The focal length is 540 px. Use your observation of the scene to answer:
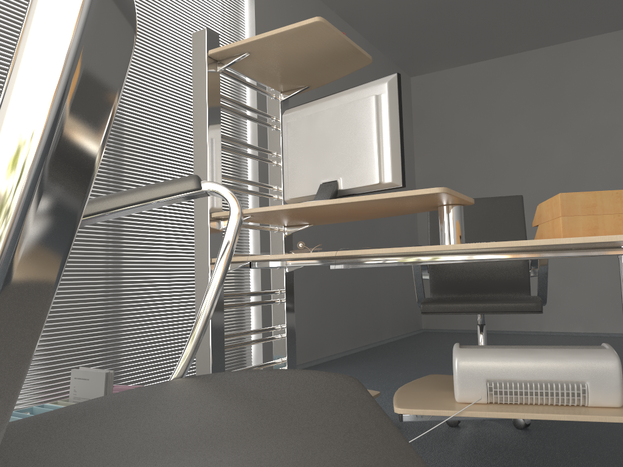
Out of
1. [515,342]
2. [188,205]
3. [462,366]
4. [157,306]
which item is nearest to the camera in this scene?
[462,366]

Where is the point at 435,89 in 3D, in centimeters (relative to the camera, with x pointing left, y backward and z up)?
(-144, -625, 167)

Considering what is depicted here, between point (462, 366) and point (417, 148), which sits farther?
point (417, 148)

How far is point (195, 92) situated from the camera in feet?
6.42

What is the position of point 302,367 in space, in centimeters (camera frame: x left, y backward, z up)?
(6, -389, -97)

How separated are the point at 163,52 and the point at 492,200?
1.98 metres

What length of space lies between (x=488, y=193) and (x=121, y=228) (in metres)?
4.30

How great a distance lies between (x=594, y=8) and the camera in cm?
485

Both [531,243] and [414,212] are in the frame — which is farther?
[414,212]

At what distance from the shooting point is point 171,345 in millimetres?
2943

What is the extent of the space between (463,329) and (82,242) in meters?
4.51

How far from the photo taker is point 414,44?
18.1ft

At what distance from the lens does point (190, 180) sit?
0.67 m

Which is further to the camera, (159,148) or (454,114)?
(454,114)

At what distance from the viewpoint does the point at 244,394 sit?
501mm

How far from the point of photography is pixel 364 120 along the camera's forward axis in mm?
1768

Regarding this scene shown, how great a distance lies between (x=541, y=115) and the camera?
18.5 feet

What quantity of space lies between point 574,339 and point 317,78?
13.4ft

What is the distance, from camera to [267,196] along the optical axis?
2.26m

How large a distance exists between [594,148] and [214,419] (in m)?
5.83

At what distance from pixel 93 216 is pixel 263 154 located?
308cm

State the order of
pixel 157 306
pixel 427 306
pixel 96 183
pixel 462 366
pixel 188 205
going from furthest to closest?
pixel 188 205, pixel 157 306, pixel 96 183, pixel 427 306, pixel 462 366

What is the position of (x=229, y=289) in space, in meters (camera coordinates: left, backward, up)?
(0.52, -3.39, -0.35)
